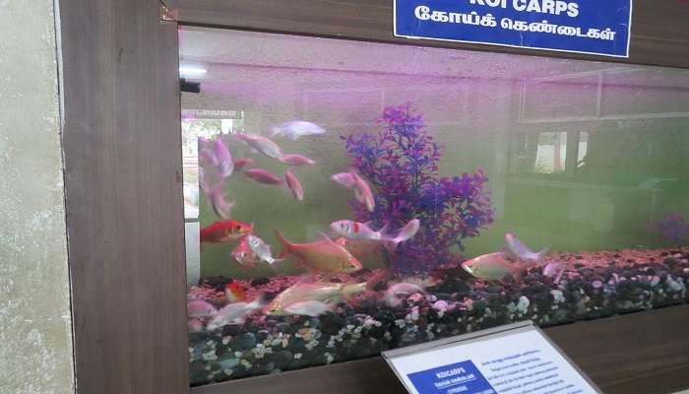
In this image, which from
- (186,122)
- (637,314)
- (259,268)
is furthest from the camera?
(637,314)

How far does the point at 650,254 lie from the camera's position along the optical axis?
7.74 feet

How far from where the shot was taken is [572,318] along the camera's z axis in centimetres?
188

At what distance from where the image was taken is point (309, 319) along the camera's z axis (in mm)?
1605

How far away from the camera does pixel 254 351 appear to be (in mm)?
1485

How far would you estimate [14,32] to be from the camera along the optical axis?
3.50ft

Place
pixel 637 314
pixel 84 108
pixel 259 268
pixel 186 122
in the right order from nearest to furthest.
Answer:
pixel 84 108, pixel 186 122, pixel 259 268, pixel 637 314

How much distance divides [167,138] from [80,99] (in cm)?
23

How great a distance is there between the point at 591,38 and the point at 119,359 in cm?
191

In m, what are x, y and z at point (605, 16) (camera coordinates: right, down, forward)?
(0.98, -0.68, 1.65)

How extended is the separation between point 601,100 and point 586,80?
20 cm

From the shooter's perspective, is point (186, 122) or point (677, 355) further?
point (677, 355)

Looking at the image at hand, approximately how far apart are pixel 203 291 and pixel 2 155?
2.15 ft

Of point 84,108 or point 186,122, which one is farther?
point 186,122

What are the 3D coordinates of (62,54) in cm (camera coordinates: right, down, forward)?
(-71, -36, 110)

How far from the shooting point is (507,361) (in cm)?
129

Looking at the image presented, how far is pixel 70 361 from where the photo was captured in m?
1.17

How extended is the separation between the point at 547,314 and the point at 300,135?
129cm

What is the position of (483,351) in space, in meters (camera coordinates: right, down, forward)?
(0.42, 0.46, 1.31)

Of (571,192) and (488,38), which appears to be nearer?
(488,38)

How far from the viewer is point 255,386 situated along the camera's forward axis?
140cm

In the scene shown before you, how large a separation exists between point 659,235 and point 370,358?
6.25 feet

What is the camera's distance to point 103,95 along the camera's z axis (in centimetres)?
114
